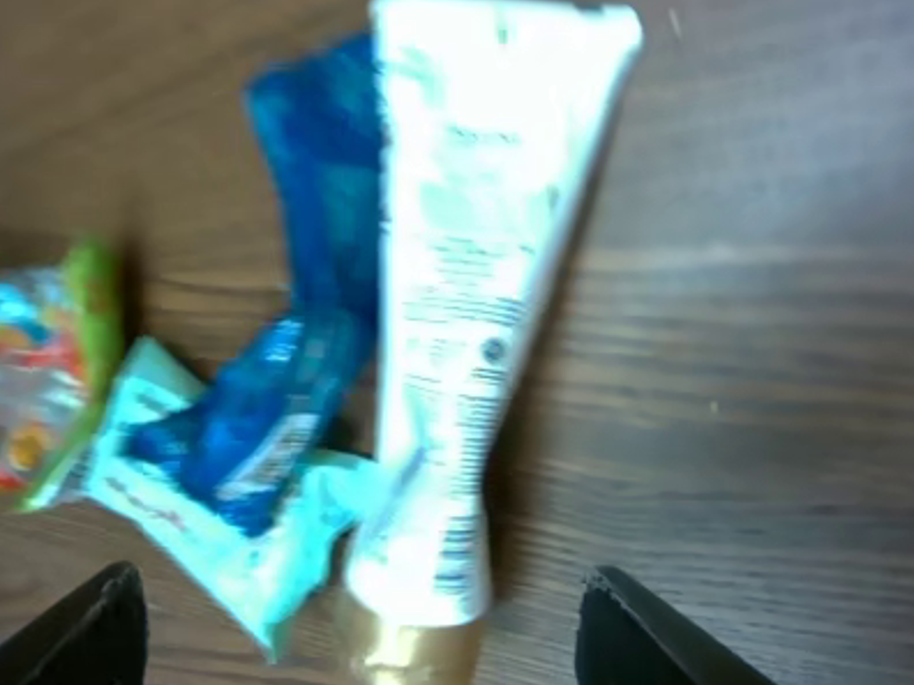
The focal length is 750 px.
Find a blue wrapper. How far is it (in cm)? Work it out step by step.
Position in the image: (229, 446)
Edges: (211, 508), (372, 43)
Size in the image = sqrt((372 - 211)^2 + (508 - 43)^2) = 492 px
Real size ≈ 16.8 cm
Distance = focal length * real size / size in the image = 750 * 16.8 / 492 = 25.6 cm
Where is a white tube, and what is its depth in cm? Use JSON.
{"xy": [506, 68], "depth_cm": 22.0}
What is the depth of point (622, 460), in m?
0.24
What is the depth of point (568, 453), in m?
0.25
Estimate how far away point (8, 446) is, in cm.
36.4
